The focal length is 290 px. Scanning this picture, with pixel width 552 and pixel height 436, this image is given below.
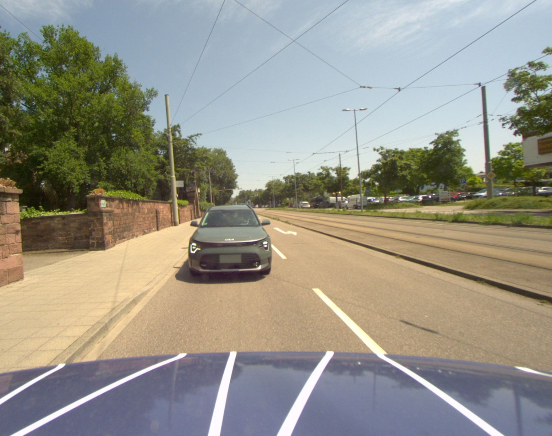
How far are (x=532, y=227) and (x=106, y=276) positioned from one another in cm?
1499

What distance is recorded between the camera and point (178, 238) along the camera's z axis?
13625mm

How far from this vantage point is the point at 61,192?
3553cm

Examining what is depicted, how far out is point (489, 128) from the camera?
89.2 feet

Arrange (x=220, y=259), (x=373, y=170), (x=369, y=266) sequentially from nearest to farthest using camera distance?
(x=220, y=259) → (x=369, y=266) → (x=373, y=170)

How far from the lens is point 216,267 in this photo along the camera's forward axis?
5.54 m

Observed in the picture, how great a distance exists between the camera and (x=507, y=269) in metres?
6.95

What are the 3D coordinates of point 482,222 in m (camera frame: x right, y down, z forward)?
(9.02, 0.16, 14.42)

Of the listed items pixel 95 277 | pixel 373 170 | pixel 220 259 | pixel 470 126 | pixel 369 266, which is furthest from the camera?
pixel 373 170

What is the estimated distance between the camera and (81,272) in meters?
6.91

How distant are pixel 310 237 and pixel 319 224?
6.77 metres

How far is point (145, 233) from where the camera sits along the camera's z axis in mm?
14919

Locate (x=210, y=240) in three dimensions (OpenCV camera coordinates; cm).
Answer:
(-143, 47, 595)

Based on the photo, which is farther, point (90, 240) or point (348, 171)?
point (348, 171)

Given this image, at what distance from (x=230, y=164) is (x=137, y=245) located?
6522 cm

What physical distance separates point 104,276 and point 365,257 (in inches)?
285

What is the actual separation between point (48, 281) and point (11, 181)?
968 inches

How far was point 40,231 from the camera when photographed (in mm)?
9731

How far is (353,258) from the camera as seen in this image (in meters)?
9.03

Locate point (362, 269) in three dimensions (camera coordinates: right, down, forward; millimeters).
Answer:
(2071, 1262, 7616)

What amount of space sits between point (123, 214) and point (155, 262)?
5.21 m

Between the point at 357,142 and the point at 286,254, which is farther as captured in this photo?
the point at 357,142

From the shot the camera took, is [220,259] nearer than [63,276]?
Yes
